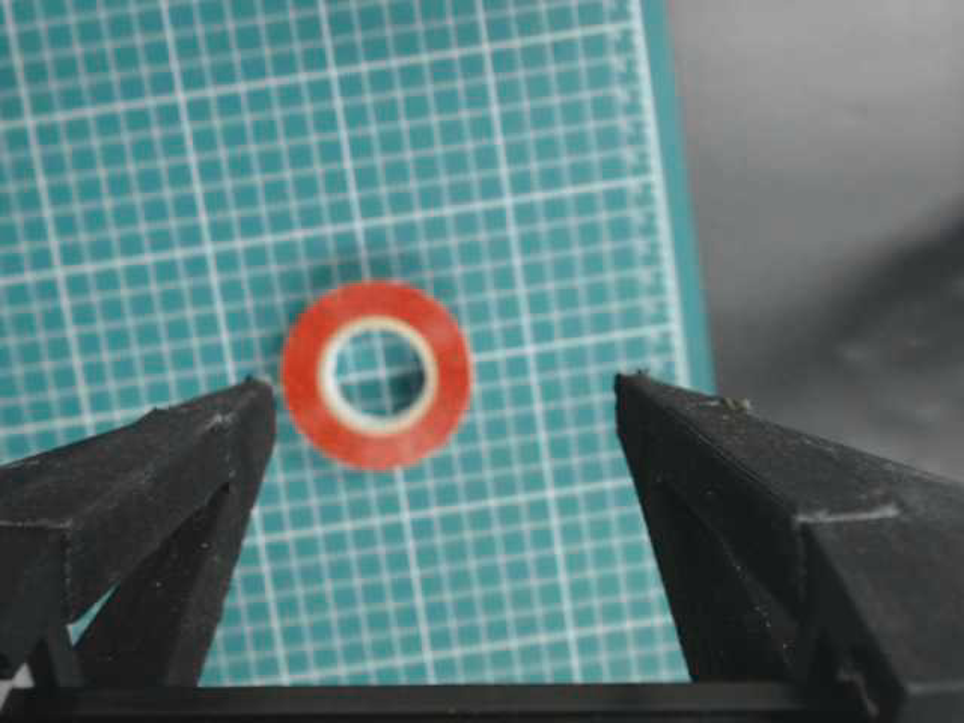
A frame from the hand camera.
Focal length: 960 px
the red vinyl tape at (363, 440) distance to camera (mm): 308
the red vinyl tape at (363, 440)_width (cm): 6
